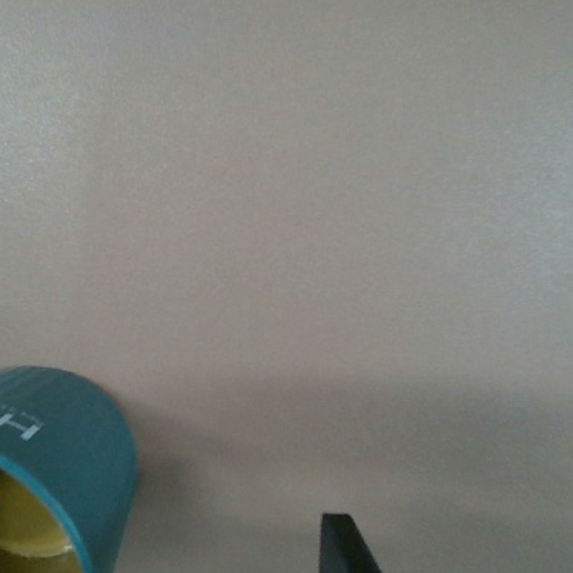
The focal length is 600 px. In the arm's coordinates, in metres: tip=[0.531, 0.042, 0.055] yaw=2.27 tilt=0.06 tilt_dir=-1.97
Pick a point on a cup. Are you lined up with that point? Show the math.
Cup: at (34, 435)
Spot straight below the gripper: (173, 462)
Error right in the image ≈ -0.033 m
Error up in the image ≈ 0.028 m
Image right, in the arm's axes = (cos(yaw), sin(yaw)) = (cos(2.27), sin(2.27)) = (-0.644, 0.765)
Image up, in the arm's axes = (-sin(yaw), cos(yaw)) = (-0.765, -0.644)
Move = error right × image right + error up × image up = -0.033 × (-0.644, 0.765) + 0.028 × (-0.765, -0.644) = (0.000, -0.043) m
Goal = tip + move = (0.531, 0.042) + (0.000, -0.043) = (0.531, -0.001) m
Length of the move = √(0.000² + (-0.043)²) = 0.043 m
Lined up (within 0.02 m)? 0.043 ≥ 0.02, so no
